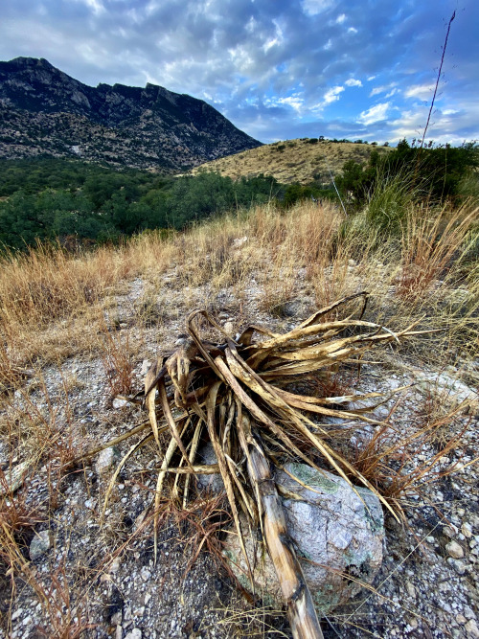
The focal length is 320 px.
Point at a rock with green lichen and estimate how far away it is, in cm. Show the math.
Pixel: (320, 538)
Opposite edges: (245, 586), (379, 502)
Size in the image = √((379 - 245)² + (586 - 502)²) = 158 px
True size ≈ 35.0 cm
Depth = focal length × true size / size in the image = 320 × 35.0 / 158 = 70.9 cm
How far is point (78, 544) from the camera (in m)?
0.720
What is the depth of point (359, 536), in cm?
70.3
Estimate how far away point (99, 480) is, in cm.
75.5
